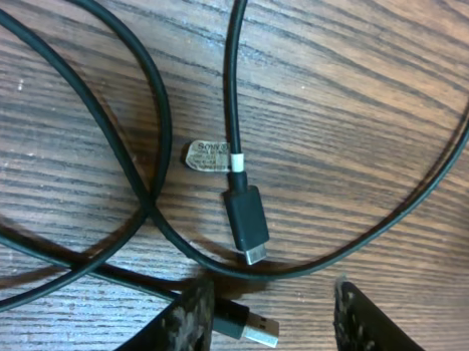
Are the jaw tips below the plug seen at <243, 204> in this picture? Yep.
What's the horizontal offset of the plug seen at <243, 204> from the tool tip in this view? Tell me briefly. 1.1 centimeters left or so.
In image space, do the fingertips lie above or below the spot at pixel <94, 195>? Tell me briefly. The fingertips appear below the spot at pixel <94, 195> in the frame.
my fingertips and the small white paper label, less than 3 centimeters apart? Nope
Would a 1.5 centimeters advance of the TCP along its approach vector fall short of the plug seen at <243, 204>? Yep
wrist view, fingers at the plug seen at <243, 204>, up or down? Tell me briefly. Up, as the camera sees it.
